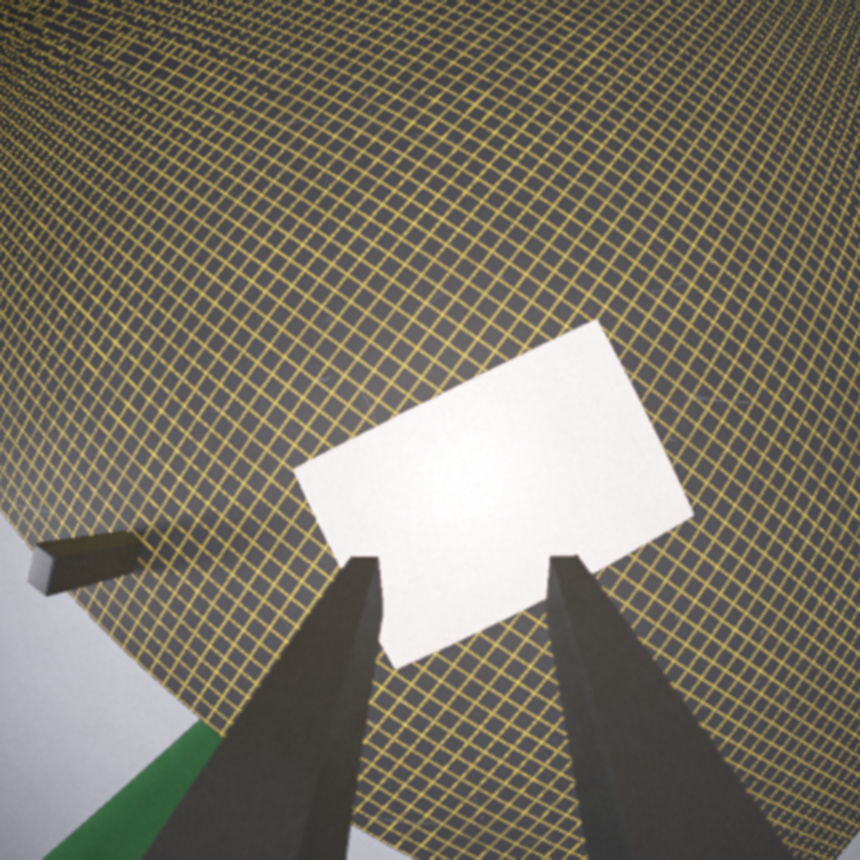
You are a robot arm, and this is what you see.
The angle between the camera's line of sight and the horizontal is 84°.
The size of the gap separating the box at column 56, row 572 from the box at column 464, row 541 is 10 centimeters.
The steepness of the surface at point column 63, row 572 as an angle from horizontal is 90°.
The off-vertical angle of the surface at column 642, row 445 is 90°.
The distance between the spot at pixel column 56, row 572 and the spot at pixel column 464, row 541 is 16 centimeters.
